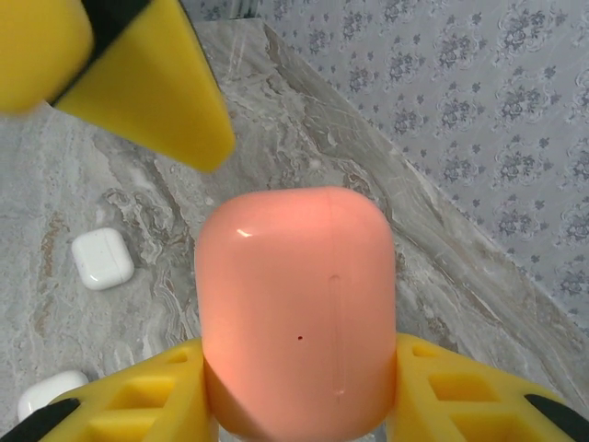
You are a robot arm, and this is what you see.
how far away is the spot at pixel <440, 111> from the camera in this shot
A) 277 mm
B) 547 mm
B) 547 mm
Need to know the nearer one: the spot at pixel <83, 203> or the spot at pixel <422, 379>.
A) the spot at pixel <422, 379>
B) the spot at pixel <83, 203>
A) the spot at pixel <422, 379>
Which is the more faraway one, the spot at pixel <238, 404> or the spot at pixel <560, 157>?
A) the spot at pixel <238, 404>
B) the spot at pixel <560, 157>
B) the spot at pixel <560, 157>
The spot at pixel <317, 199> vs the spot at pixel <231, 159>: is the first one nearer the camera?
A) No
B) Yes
B) Yes
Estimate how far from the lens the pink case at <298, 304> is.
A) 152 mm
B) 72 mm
B) 72 mm
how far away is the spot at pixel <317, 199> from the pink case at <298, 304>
22 mm
